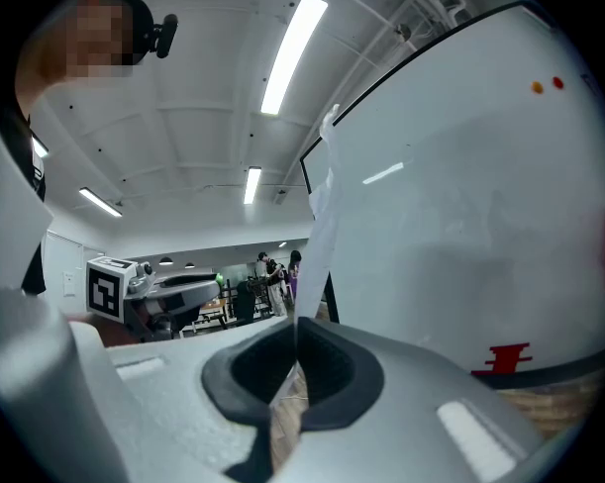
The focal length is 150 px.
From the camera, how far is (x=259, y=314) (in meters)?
4.226

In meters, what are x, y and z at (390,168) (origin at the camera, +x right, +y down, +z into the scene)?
(0.263, -0.217, 0.386)

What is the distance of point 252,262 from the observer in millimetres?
5393

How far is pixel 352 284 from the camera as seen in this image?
0.527 m

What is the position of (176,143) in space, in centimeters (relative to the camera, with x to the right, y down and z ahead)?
(-254.0, -202.7, 215.0)

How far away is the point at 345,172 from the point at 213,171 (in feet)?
13.030

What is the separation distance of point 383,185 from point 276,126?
3.010 meters

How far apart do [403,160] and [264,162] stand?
12.047 ft

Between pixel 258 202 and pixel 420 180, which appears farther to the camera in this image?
pixel 258 202

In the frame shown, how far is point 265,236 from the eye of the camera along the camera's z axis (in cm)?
505.7

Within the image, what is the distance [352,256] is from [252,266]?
17.011ft

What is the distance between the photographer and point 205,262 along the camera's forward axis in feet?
16.241

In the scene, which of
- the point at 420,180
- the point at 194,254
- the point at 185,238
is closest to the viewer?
the point at 420,180

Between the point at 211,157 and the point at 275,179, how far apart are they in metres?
1.819

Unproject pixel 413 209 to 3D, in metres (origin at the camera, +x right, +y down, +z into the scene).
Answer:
(0.300, -0.087, 0.350)

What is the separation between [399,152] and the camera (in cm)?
35.7

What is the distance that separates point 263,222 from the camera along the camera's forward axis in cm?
504.5

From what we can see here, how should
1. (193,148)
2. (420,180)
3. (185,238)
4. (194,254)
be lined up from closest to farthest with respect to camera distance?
1. (420,180)
2. (193,148)
3. (185,238)
4. (194,254)

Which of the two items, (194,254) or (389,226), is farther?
(194,254)

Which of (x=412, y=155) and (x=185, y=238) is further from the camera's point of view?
(x=185, y=238)

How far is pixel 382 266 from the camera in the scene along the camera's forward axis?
0.432m

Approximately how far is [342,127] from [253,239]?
15.690ft

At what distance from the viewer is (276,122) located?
7.774ft
